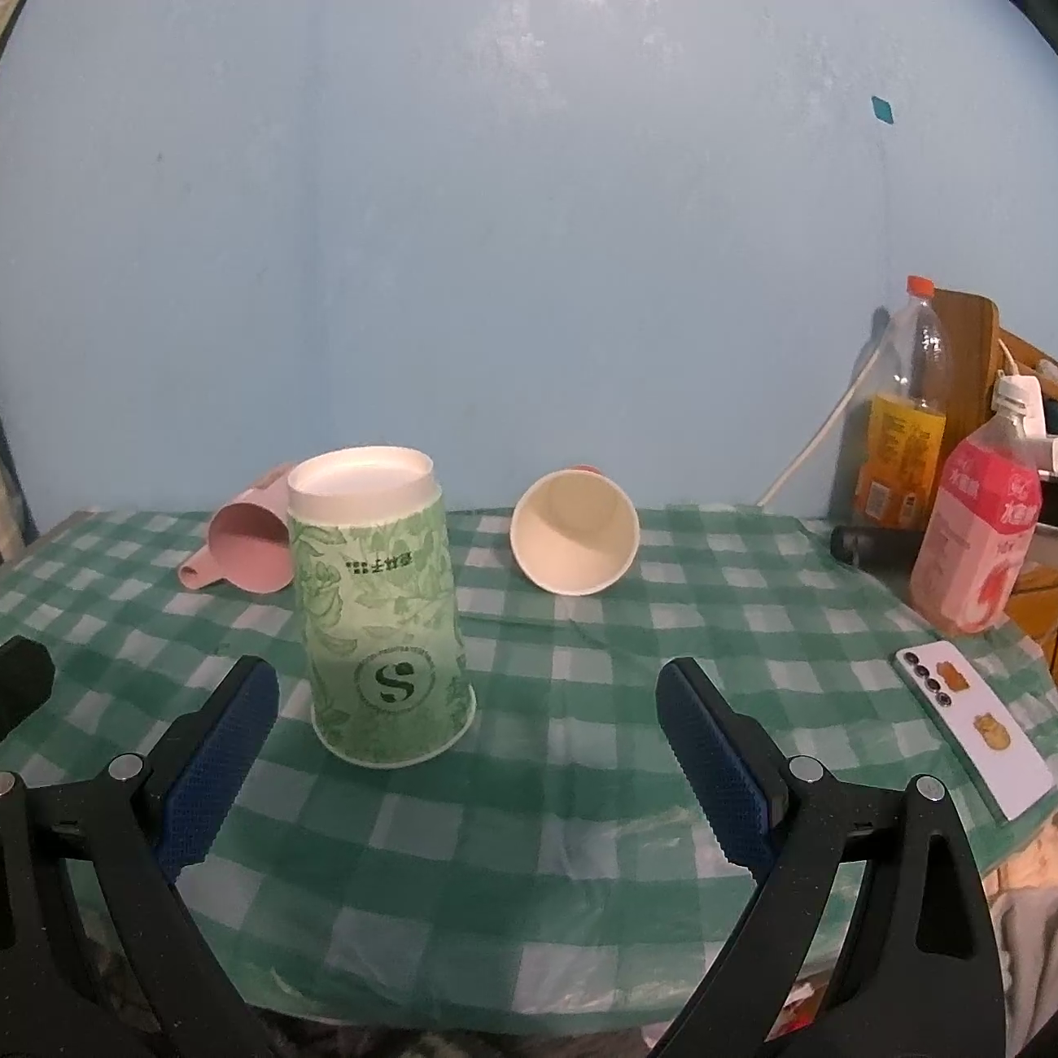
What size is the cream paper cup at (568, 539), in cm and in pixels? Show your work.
Real size ≈ 9.0 cm
Edge pixels: (534, 582), (615, 484)
Size in pixels = sqrt((615 - 534)^2 + (582 - 484)^2) = 127 px
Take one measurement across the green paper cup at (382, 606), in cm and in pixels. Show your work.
Real size ≈ 6.3 cm
Edge pixels: (304, 616), (455, 597)
Size in pixels = sqrt((455 - 304)^2 + (616 - 597)^2) = 152 px
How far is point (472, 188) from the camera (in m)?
0.350
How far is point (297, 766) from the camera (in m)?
0.214
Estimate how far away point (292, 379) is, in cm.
43.2
